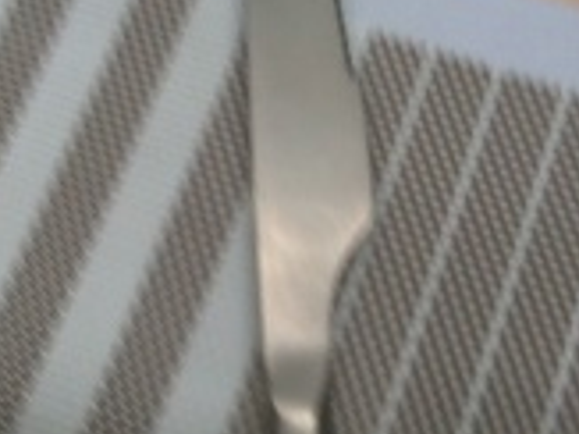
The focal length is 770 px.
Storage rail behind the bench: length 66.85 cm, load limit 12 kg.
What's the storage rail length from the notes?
66.85 cm
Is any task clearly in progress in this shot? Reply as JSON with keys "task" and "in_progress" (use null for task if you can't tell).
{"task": null, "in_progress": "unclear"}
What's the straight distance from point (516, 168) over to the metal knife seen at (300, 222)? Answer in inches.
1.6in
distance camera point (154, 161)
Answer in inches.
5.7in
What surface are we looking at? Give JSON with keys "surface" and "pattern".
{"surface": "woven fabric or mat", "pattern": "brown and pale stripes"}
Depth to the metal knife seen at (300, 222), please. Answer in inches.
5.6in
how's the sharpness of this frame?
Soft and a bit blurry, low detail
